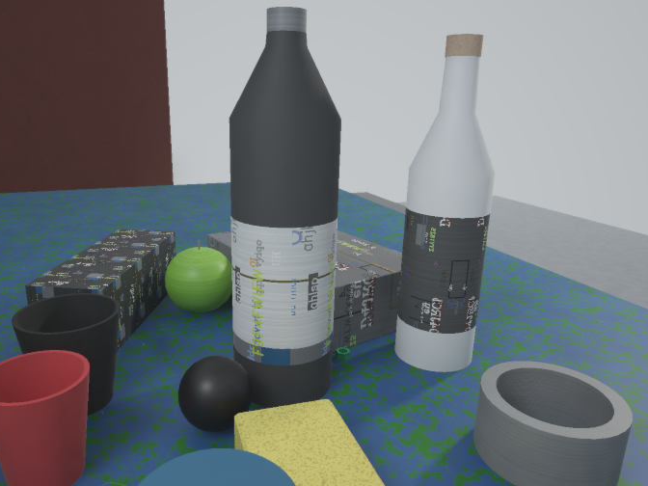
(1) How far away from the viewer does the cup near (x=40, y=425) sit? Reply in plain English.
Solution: The cup near (x=40, y=425) sits about 30.1 cm away.
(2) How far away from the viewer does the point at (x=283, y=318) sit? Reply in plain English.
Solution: The point at (x=283, y=318) sits about 40.4 cm away.
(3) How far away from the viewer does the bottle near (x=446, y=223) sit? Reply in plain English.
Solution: The bottle near (x=446, y=223) sits about 45.6 cm away.
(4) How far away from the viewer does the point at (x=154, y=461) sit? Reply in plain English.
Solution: The point at (x=154, y=461) sits about 35.9 cm away.
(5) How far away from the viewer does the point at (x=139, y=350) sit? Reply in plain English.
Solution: The point at (x=139, y=350) sits about 50.9 cm away.
